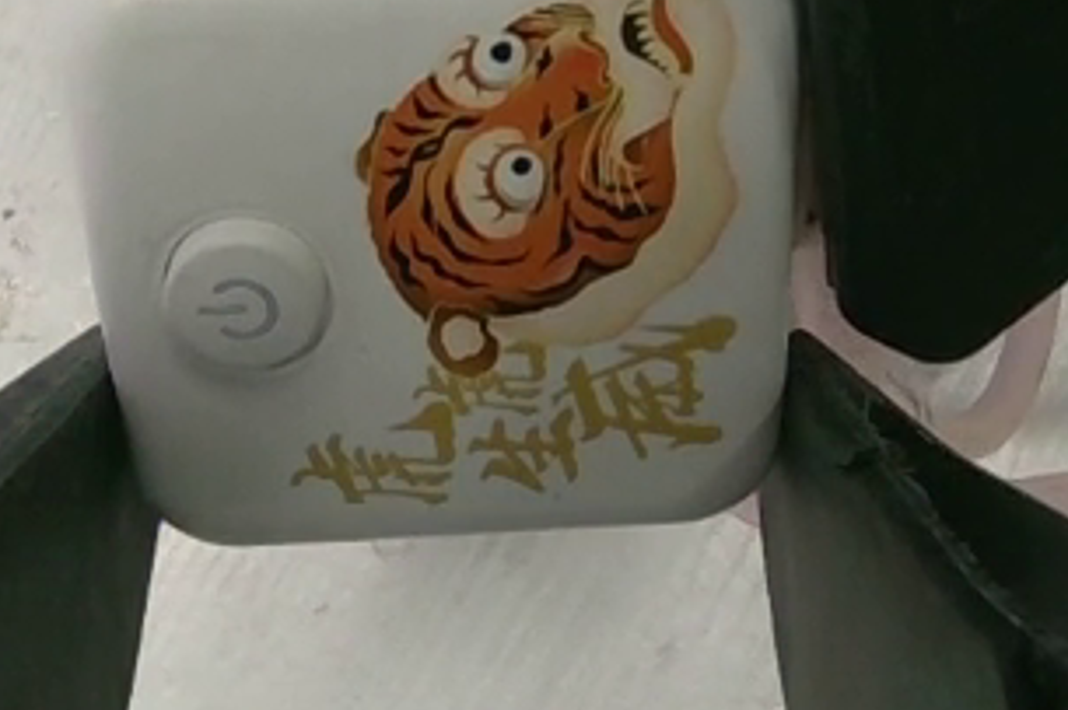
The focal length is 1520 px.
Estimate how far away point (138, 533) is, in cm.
13.7
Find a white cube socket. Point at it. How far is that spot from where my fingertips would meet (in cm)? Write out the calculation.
Where the fingertips would meet: pixel (461, 359), depth ≈ 14.9 cm
White cube socket: pixel (432, 64), depth ≈ 11.0 cm
Ahead = object depth - fingertip depth = 11.0 - 14.9 = -3.9 cm
Right of the fingertips ≈ -0.1 cm
Down from the fingertips ≈ -2.6 cm
Straight-line distance = √(ahead² + right² + down²) = √((-3.9)² + (-0.1)² + (-2.6)²) = 4.7 cm
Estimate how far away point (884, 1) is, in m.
0.105
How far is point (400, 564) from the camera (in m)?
0.260
